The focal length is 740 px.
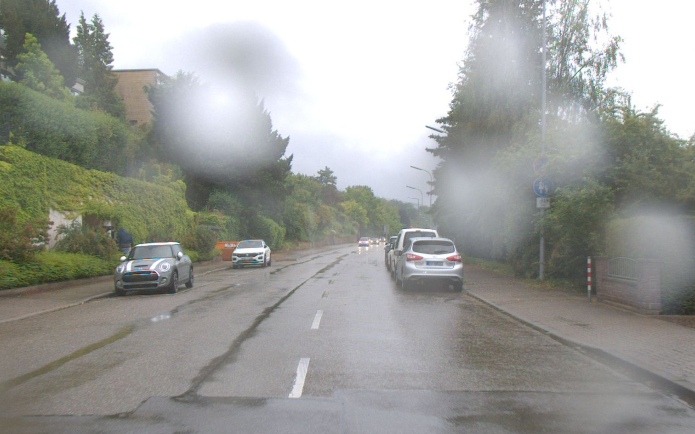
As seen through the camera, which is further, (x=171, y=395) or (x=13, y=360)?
(x=13, y=360)

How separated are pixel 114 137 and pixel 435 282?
62.1 feet

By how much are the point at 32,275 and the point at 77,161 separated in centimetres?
954

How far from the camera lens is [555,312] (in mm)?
15002

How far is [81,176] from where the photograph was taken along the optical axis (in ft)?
97.4

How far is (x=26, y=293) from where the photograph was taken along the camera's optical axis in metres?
20.2

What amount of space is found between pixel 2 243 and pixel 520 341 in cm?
1530

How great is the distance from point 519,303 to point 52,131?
18400 mm

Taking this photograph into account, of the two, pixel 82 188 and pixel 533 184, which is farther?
pixel 82 188

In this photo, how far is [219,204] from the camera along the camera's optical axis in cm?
5890

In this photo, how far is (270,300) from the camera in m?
17.0

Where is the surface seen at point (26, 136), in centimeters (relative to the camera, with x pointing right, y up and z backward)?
(-1091, 262, -2529)

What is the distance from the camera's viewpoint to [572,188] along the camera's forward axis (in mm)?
20049

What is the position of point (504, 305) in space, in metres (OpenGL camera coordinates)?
(3.51, -1.89, -16.55)

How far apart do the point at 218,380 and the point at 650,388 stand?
4.52m

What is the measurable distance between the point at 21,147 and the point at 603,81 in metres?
25.5

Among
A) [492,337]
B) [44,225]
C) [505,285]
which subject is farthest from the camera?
[44,225]

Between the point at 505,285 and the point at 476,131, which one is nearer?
the point at 505,285

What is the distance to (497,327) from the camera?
40.8 feet

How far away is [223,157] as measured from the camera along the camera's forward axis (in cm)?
6222

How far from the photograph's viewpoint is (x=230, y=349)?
10075 mm

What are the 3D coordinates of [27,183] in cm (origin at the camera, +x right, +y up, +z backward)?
(-1067, 105, -2474)

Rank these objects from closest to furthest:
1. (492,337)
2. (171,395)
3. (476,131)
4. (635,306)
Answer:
(171,395) < (492,337) < (635,306) < (476,131)
